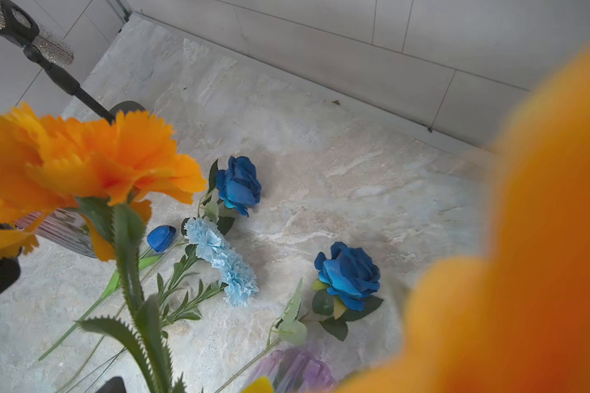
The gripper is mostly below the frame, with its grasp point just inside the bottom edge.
- How far to the left or right of where the gripper is pointing is the tulip bud at (161, 238)?
A. right 15.0 centimeters B. left 15.0 centimeters
- B.
- How far in the gripper's pointing direction does the tulip bud at (161, 238) lie beyond the fingertips?
A. 31.4 centimeters B. 78.7 centimeters C. 49.7 centimeters D. 19.9 centimeters
- A.
- How far across, left or right, is the carnation spray at (221, 258) from the jaws?
A. right 4.7 centimeters B. left 4.7 centimeters
- B.
